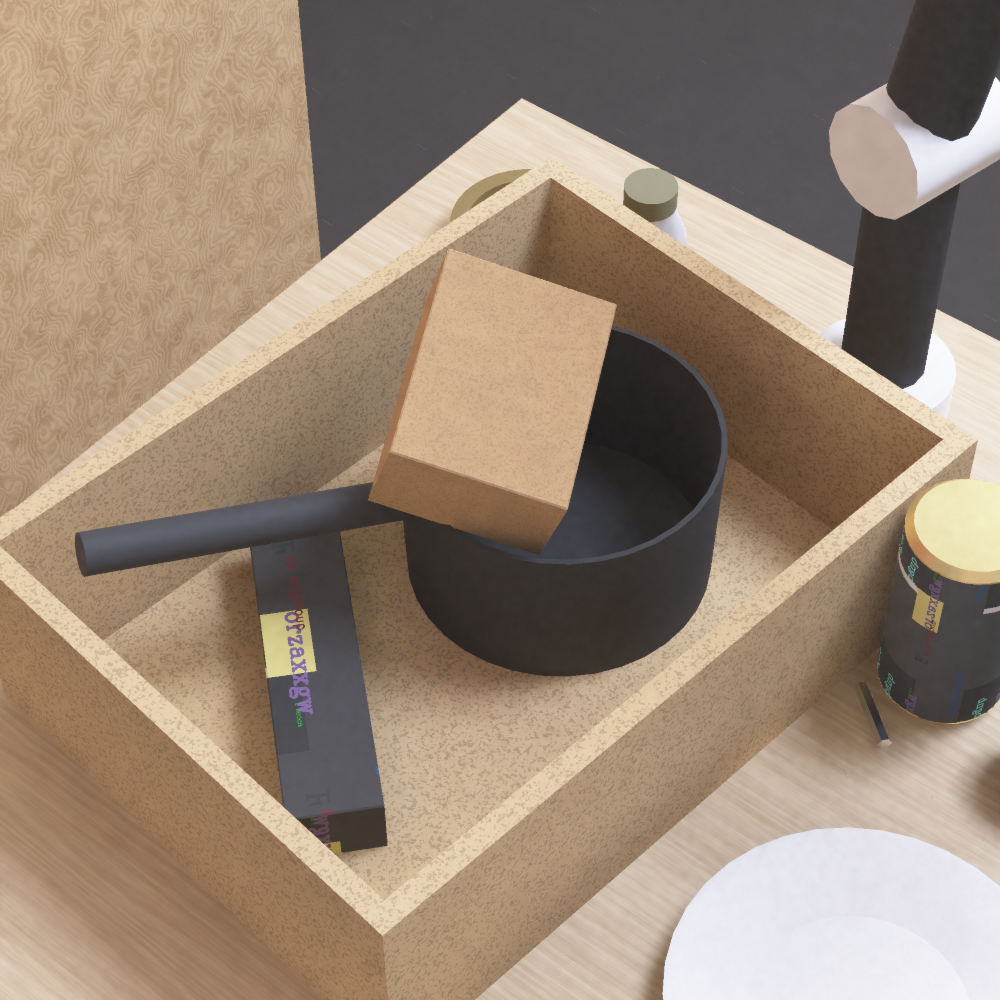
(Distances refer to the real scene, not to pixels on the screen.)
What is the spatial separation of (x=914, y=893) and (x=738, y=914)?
8.6 centimetres

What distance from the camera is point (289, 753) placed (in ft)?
3.67

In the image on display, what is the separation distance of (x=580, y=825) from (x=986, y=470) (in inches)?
14.75

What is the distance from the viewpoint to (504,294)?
1.14 meters

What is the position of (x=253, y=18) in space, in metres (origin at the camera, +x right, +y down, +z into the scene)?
(-0.170, -0.333, 1.587)

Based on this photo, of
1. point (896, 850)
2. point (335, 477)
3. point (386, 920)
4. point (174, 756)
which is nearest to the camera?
point (386, 920)

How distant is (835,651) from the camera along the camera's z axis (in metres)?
1.16

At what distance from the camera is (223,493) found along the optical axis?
3.984ft

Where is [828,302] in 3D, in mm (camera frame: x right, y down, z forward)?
(197, -118, 1377)

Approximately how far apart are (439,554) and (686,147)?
151.5 cm

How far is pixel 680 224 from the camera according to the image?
1283 mm

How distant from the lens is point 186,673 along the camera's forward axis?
1.20 metres

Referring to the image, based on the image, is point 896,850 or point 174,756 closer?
point 174,756

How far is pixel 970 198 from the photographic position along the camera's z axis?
8.304ft

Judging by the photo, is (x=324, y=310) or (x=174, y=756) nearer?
(x=174, y=756)

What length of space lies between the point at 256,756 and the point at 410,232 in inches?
15.68

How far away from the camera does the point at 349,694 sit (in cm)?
114.1
